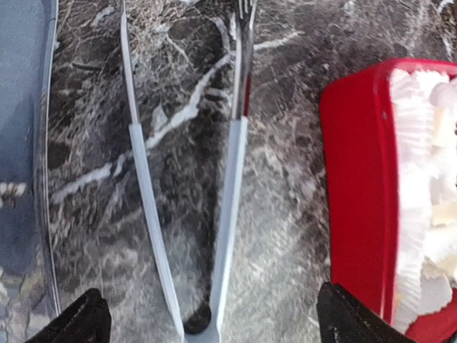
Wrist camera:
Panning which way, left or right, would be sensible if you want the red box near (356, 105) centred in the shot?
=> right
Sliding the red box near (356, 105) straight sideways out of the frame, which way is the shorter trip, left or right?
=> right
